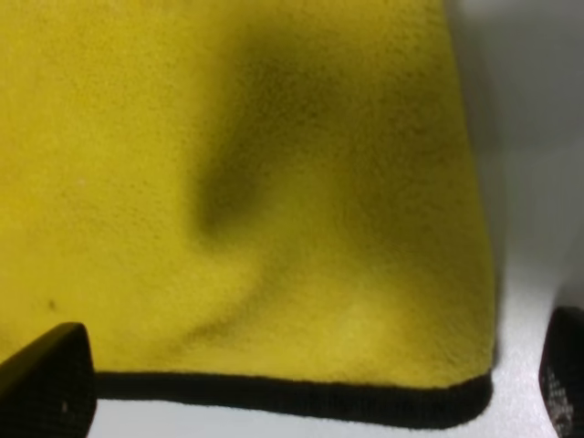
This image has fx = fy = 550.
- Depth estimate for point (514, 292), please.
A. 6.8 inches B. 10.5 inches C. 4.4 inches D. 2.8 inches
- C. 4.4 inches
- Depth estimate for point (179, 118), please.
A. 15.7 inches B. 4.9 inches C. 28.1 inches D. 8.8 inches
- B. 4.9 inches
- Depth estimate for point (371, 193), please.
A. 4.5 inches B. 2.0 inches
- A. 4.5 inches
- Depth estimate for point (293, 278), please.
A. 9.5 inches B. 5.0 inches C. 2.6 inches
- B. 5.0 inches
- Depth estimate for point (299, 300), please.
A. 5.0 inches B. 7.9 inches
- A. 5.0 inches
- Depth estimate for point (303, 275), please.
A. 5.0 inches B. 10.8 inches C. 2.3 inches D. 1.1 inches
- A. 5.0 inches
